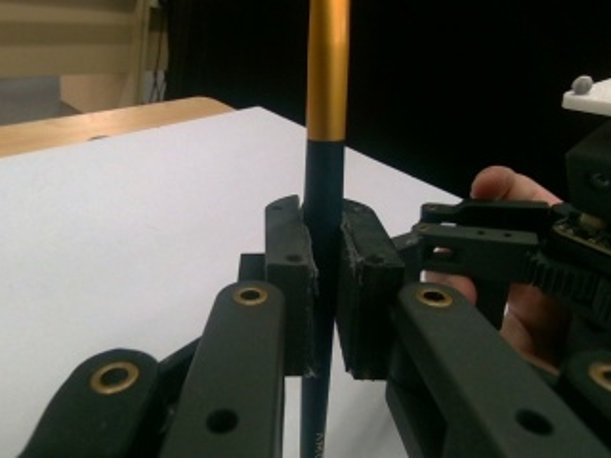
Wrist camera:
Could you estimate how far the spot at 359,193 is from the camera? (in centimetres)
45.3 cm.
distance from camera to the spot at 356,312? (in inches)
3.1 in.
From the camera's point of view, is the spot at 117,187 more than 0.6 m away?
No.
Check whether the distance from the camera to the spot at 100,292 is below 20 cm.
No.
